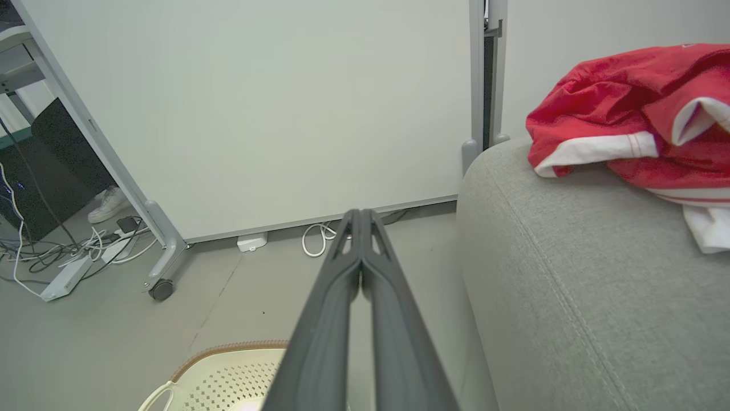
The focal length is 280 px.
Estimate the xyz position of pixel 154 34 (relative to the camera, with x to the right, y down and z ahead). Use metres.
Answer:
(-0.462, -0.378, 0.601)

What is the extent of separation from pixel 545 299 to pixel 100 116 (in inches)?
40.06

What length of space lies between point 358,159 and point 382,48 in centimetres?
27.5

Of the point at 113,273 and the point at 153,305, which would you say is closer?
the point at 153,305

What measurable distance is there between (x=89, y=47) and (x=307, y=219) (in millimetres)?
676

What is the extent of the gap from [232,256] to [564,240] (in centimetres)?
93.8

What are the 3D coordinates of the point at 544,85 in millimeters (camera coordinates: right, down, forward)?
(432, -280, 647)

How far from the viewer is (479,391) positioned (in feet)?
1.542

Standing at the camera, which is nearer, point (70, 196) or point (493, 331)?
point (493, 331)

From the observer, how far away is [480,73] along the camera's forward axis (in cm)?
63.9

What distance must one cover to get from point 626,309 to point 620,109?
202mm

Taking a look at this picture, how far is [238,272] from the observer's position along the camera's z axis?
0.863m

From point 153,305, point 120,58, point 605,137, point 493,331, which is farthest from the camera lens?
point 153,305

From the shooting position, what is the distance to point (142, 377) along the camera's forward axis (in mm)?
623

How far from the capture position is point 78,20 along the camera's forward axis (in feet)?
1.911

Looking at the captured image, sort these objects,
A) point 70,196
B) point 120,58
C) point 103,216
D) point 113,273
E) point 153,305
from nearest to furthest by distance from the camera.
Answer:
point 120,58 < point 153,305 < point 113,273 < point 103,216 < point 70,196

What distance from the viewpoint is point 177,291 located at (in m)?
0.844

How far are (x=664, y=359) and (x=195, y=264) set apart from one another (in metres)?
1.090

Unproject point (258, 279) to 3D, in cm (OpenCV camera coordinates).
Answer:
(-30.3, 22.1, 81.7)

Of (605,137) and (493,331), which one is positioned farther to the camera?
(493,331)

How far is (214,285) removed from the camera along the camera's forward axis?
2.731 feet

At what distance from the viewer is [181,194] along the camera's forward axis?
0.839 metres

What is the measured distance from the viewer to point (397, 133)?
2.361 ft
